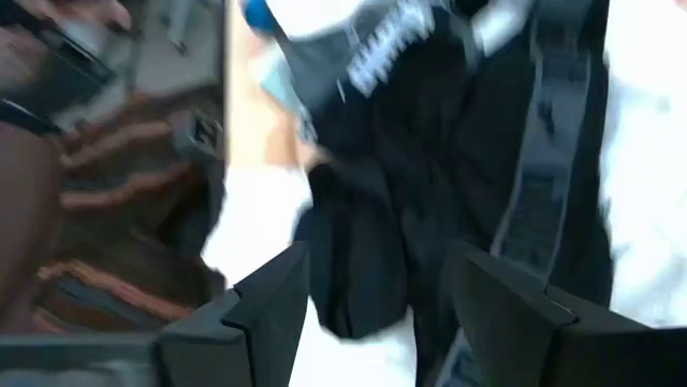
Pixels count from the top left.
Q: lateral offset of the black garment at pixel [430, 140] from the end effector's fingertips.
Right: 5.1 cm
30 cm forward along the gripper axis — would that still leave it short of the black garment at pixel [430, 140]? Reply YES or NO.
NO
